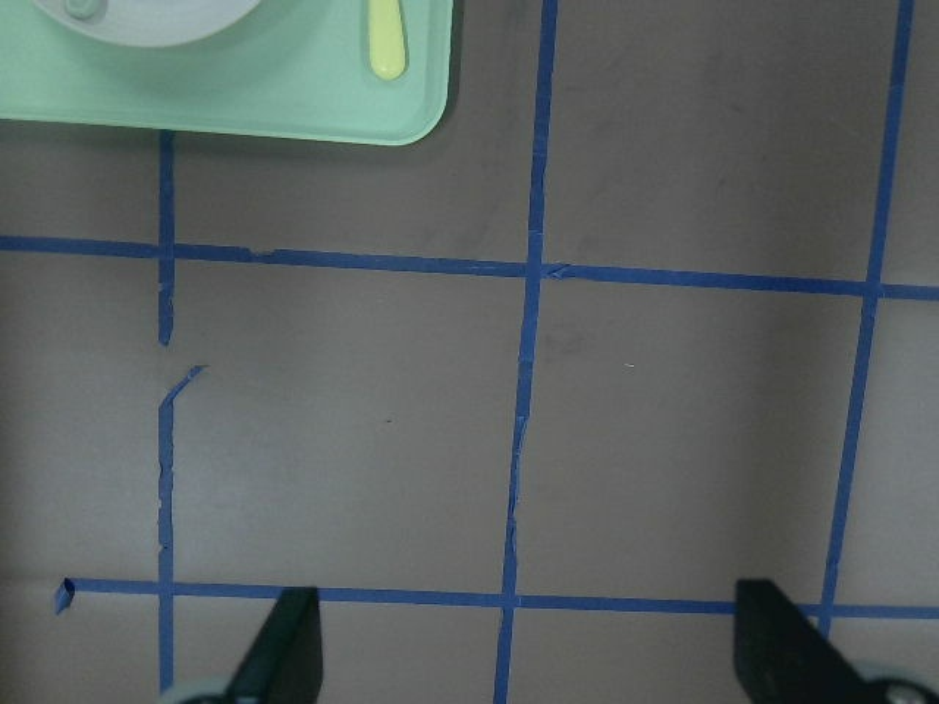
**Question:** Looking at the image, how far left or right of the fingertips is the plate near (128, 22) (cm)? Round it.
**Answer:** Looks like 23 centimetres to the left.

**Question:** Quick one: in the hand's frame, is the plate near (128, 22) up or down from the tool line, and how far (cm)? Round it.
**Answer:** Go 24 centimetres up.

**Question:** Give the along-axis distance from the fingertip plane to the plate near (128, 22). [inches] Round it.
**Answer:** About 11 inches.

